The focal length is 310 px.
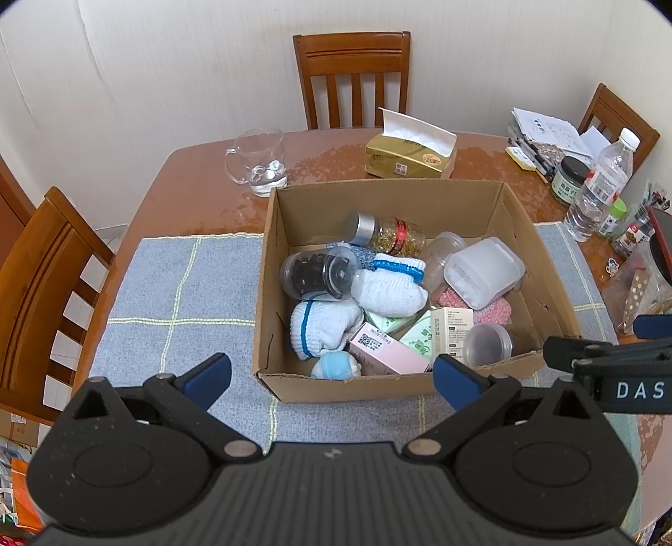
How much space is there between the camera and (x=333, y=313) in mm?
312

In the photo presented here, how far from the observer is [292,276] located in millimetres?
324

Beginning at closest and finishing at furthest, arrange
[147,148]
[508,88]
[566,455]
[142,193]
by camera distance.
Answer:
[566,455] < [508,88] < [147,148] < [142,193]

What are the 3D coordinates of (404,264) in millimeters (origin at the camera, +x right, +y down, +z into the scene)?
(73, -18, 306)

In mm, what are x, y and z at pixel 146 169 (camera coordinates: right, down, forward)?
(-854, -522, 1193)

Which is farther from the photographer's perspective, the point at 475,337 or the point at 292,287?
the point at 292,287

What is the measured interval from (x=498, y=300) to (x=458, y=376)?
0.258 metres

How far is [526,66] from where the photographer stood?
0.804 meters

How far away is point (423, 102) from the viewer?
1.001 metres

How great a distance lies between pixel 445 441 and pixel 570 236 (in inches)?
20.60

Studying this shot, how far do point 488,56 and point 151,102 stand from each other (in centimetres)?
128.3

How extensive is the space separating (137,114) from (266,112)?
0.550 metres

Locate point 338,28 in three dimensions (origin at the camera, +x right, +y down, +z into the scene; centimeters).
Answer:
(2.2, -82.7, 77.0)

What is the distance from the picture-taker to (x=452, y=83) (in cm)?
92.3

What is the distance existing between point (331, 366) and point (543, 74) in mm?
1333

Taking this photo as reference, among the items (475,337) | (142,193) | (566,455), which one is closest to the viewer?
(566,455)

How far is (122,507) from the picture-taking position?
0.113ft

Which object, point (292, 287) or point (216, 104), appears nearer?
point (292, 287)

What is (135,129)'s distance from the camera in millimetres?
1010

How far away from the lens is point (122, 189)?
50.00 inches

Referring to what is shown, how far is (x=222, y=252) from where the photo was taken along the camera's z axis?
42.3 cm

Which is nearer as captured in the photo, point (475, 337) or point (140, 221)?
point (475, 337)

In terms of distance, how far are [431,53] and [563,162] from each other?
0.710 metres
